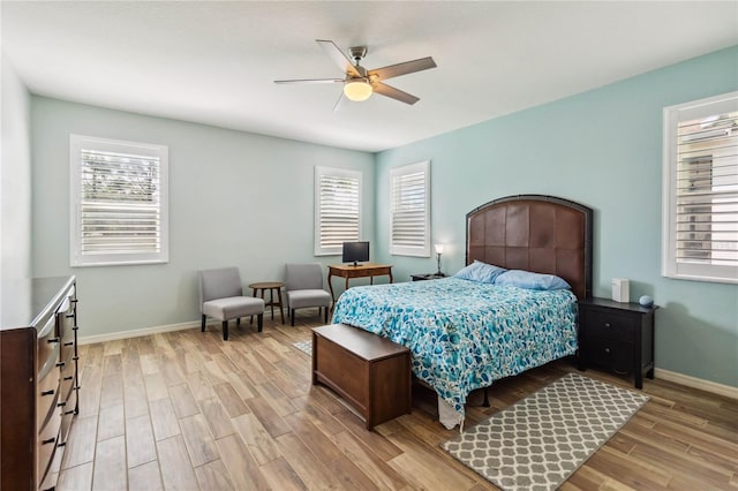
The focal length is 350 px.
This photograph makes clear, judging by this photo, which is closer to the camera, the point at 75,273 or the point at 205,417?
the point at 205,417

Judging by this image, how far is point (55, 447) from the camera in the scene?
186cm

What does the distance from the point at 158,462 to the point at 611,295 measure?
4110 mm

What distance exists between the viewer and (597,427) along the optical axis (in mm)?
2486

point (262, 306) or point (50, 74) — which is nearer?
point (50, 74)

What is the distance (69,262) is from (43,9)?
283 centimetres

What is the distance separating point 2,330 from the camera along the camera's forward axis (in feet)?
4.41

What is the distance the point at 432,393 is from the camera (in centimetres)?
301

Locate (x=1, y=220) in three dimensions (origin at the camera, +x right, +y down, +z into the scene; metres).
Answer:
(-3.03, -0.20, 2.90)

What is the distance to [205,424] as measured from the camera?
2.53 metres

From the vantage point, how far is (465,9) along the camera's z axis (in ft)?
7.87

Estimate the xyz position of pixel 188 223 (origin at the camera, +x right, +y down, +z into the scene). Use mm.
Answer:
(-2528, -315, 4930)

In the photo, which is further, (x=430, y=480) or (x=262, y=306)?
(x=262, y=306)

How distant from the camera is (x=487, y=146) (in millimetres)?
4848

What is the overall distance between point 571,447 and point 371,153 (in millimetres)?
5642

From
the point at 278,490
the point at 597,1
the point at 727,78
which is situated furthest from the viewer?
the point at 727,78

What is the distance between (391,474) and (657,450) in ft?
5.64

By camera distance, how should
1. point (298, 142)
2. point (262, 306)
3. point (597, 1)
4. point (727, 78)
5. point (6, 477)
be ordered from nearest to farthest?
point (6, 477) < point (597, 1) < point (727, 78) < point (262, 306) < point (298, 142)

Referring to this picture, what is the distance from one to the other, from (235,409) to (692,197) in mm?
4268

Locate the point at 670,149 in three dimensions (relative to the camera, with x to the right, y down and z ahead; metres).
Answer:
(2.76, -0.88, 3.22)

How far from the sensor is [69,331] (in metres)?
2.47

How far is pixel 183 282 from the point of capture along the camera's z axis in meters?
4.91

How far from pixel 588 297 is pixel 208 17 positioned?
4273 millimetres
